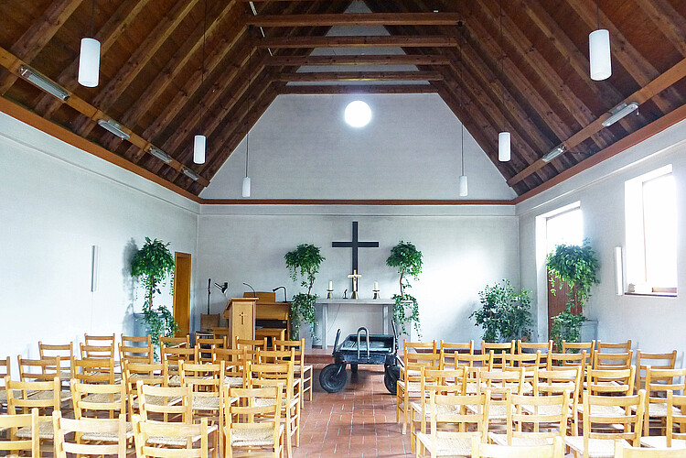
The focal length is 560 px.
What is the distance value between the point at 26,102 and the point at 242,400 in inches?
189

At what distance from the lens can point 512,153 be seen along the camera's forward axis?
12.2m

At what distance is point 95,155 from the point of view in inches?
349

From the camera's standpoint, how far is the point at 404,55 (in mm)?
11672

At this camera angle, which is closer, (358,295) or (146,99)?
(146,99)

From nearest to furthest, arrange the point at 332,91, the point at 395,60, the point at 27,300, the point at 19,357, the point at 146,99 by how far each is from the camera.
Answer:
the point at 19,357 < the point at 27,300 < the point at 146,99 < the point at 395,60 < the point at 332,91

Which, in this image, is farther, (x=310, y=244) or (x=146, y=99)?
(x=310, y=244)

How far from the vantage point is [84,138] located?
847cm

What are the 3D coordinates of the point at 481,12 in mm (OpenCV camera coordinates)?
(2309, -3605, 9398)

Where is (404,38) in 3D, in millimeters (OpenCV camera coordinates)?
(1188, -3652, 10852)

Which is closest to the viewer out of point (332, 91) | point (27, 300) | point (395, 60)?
point (27, 300)

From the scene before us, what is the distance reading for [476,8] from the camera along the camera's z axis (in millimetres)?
9531

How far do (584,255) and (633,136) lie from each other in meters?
2.12

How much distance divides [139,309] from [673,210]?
29.6ft

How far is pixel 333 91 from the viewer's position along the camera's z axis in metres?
13.8

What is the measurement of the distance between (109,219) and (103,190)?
0.50 meters

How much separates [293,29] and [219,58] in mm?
2607

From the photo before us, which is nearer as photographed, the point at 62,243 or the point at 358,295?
the point at 62,243

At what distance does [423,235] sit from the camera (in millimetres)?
13906

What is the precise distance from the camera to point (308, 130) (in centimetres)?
1395

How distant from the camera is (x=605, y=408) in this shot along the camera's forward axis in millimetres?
5277

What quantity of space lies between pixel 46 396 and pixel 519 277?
431 inches

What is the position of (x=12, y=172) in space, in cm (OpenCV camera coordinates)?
(-409, -70, 697)
